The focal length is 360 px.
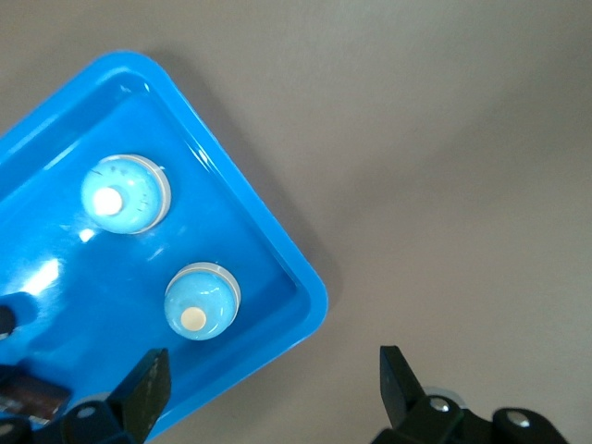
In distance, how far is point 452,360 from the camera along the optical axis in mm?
346

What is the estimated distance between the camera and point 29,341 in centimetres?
32.5

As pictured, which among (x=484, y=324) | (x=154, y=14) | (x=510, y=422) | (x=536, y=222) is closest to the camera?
(x=510, y=422)

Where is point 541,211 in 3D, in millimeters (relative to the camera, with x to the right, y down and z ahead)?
(217, -11, 315)

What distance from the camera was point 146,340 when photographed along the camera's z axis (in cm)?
32.9

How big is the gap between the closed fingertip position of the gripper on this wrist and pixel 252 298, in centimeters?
16.2

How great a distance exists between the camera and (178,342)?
0.330 metres

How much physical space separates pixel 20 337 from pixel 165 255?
0.515ft

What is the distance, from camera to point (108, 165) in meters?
0.262

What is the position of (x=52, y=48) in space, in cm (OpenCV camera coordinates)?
(-19.1, -13.6, 27.5)

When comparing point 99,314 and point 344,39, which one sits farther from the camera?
point 99,314

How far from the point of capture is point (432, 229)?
1.038 feet

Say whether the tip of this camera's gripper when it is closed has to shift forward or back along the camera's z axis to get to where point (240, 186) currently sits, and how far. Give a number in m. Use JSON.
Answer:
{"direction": "forward", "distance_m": 0.108}

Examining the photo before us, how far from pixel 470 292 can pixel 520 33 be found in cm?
22.2

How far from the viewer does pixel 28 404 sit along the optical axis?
0.313m

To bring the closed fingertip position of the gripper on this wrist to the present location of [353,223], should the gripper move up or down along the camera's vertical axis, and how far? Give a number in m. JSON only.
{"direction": "up", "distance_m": 0.060}

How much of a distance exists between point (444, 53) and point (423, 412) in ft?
0.909

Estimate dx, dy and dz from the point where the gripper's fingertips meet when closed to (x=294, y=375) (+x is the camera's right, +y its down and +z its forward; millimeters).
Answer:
(7, 87, 181)

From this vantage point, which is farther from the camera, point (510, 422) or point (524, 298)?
point (524, 298)

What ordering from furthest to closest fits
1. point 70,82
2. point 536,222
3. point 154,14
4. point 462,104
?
1. point 536,222
2. point 462,104
3. point 154,14
4. point 70,82

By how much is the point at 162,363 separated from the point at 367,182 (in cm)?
21.9

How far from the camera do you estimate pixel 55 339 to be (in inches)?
12.81

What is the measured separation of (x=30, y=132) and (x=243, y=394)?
0.943 feet

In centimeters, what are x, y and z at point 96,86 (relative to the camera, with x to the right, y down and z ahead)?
(-14.3, -9.7, 25.2)

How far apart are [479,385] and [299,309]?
20.6 centimetres

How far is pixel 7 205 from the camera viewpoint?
0.973 ft
